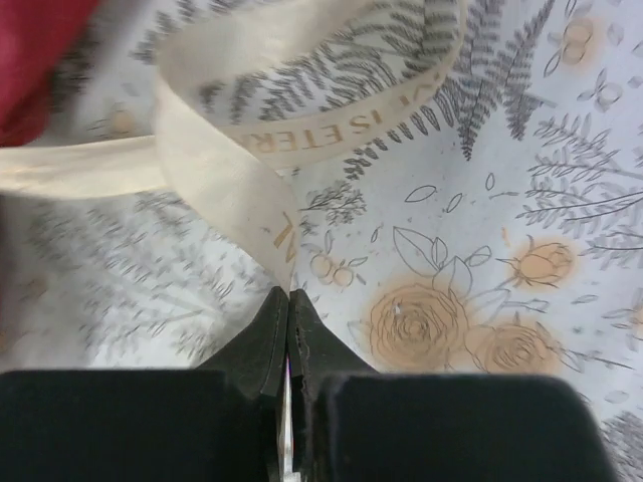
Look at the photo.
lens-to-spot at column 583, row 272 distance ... 7in
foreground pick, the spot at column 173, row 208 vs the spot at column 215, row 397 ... the spot at column 215, row 397
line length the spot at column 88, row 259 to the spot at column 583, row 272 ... 8in
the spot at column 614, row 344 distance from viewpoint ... 7in
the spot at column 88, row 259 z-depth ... 8in
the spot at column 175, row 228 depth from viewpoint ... 7in
